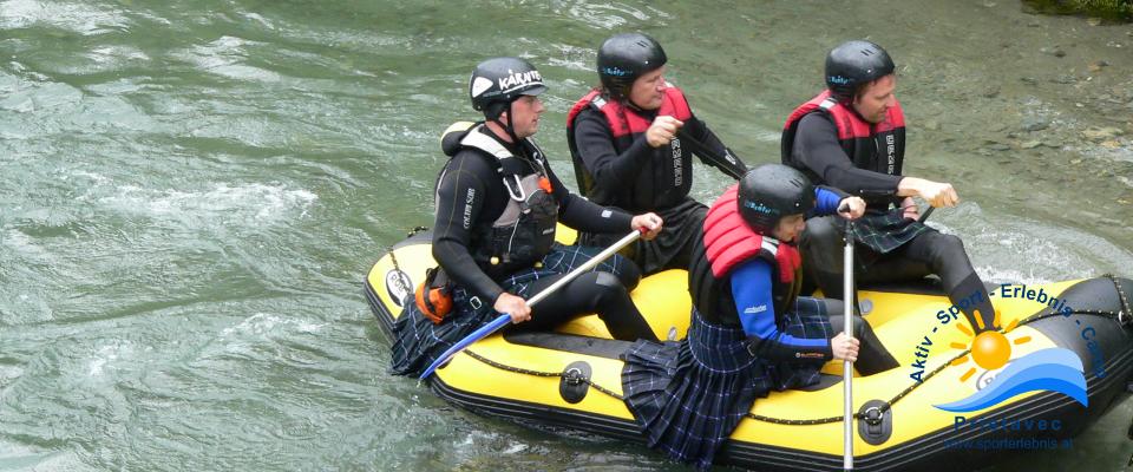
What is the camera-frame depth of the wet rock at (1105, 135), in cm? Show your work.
Edge pixels: (1081, 134), (1124, 132)
Real span across the view ≈ 32.7 cm
Span in the image = √((1124 − 1081)² + (134 − 132)²) = 43 px
Focal length ≈ 2450 px
Depth = focal length × real span ÷ span in the image = 2450 × 32.7 ÷ 43 = 1863.1 cm
